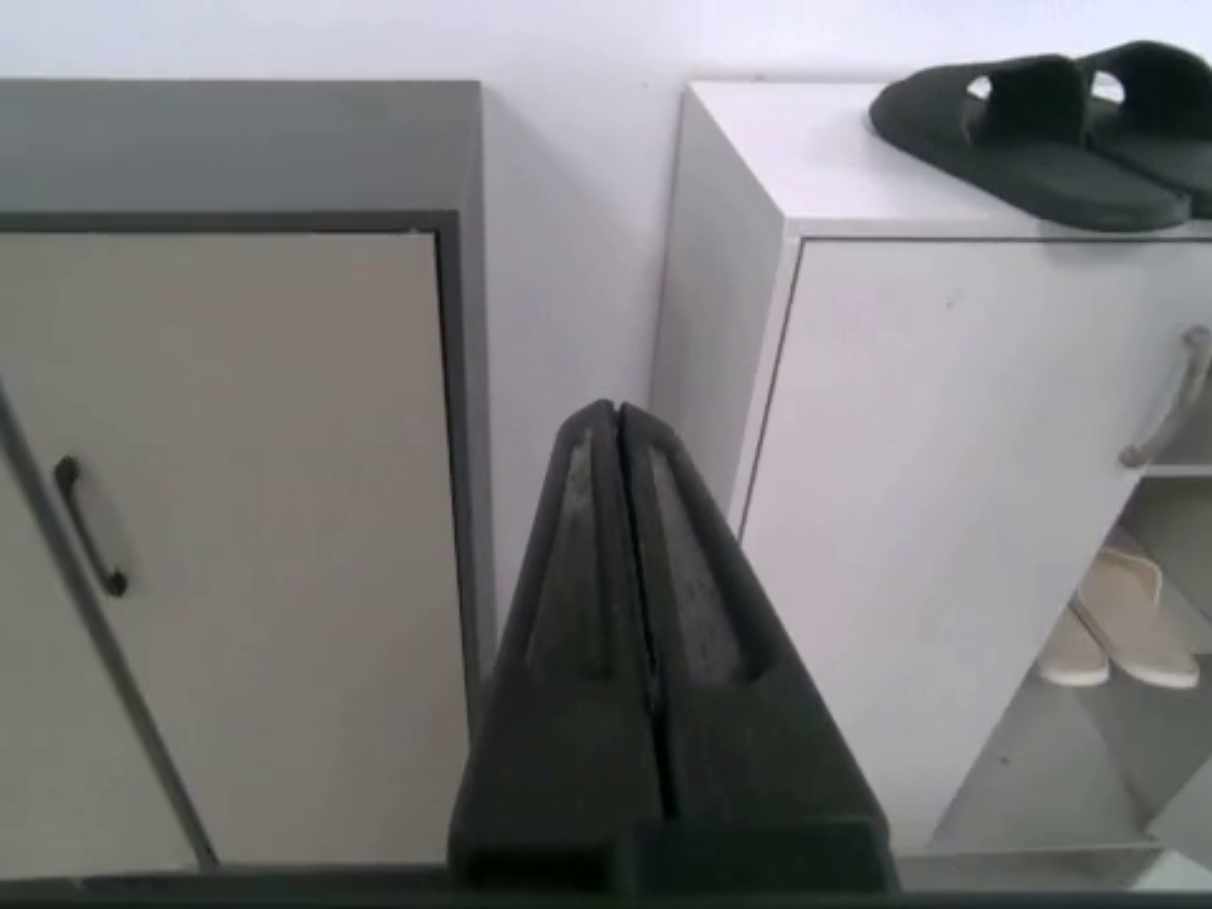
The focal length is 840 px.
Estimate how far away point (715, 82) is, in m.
0.583
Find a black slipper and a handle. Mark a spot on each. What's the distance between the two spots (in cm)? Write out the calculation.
Black slipper: at (1003, 140), depth ≈ 42.5 cm
Handle: at (66, 470), depth ≈ 43.9 cm
Gap across the image ≈ 51.7 cm
Depth gap = 43.9 − 42.5 = 1.4 cm
Distance = √(gap across the image² + depth gap²) = √(51.7² + 1.4²) = 51.7 cm
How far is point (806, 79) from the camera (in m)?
0.599
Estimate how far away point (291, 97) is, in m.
0.523
